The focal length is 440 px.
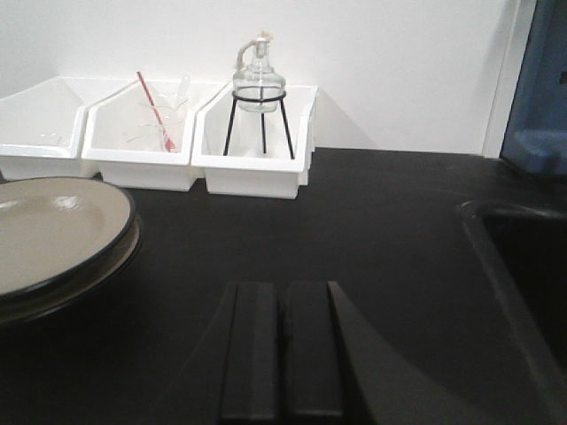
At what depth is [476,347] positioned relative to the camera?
1.254ft

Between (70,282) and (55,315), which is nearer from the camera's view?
(70,282)

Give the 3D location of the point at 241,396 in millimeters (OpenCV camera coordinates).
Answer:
(-7, 33, 74)

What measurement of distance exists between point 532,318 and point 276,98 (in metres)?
0.412

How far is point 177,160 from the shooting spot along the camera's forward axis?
59.9 centimetres

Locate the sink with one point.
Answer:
[523,266]

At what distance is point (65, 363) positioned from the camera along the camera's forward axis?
36.7 centimetres

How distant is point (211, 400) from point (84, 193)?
474 mm

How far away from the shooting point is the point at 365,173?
0.700 m

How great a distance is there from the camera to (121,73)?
0.797 m

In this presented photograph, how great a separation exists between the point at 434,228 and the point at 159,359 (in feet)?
1.179

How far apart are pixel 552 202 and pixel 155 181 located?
0.557 metres

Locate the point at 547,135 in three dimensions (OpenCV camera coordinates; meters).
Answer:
(0.419, -0.102, 0.701)

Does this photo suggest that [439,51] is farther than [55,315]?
Yes

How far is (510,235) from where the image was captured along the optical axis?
1.773 ft

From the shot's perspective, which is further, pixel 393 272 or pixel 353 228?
pixel 353 228

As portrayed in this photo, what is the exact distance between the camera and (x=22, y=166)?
65.6 cm

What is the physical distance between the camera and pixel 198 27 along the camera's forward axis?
0.740 meters
